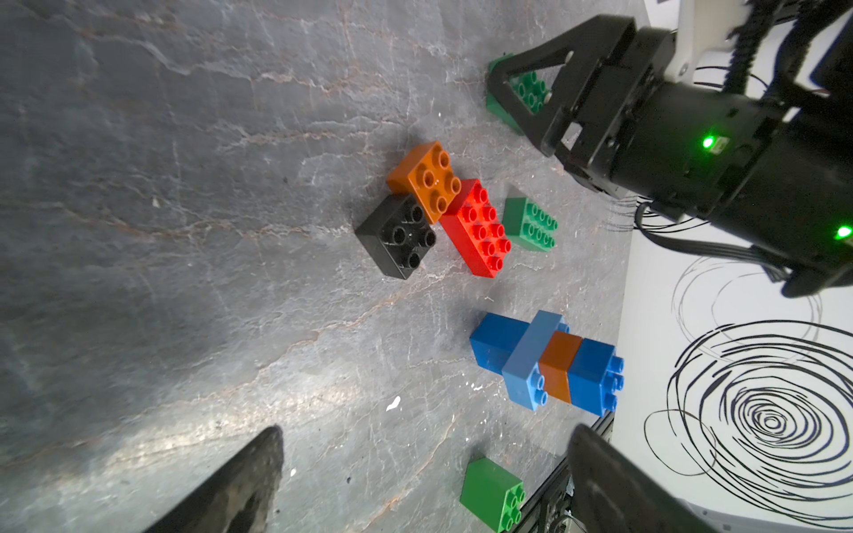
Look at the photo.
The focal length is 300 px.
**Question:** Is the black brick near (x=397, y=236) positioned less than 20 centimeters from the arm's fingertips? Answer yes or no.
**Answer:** yes

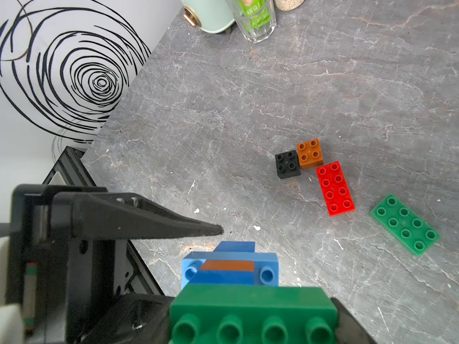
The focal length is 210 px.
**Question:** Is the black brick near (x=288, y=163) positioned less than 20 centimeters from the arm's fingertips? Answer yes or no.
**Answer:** no

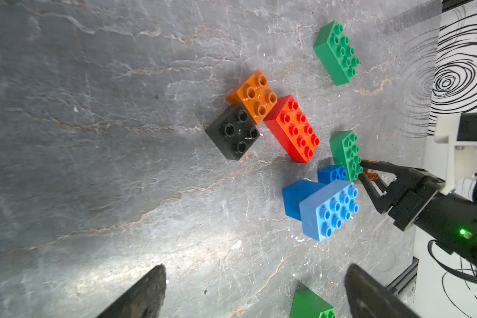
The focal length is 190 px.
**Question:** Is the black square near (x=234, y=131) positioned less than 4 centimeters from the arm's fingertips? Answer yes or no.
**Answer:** no

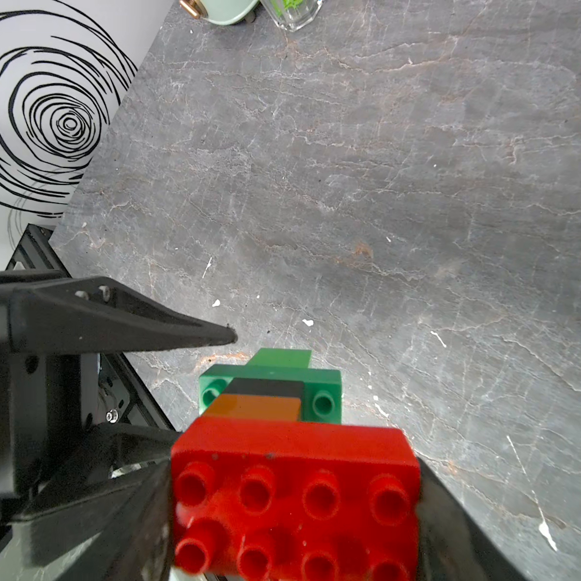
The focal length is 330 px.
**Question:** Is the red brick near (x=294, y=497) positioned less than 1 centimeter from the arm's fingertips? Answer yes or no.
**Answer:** no

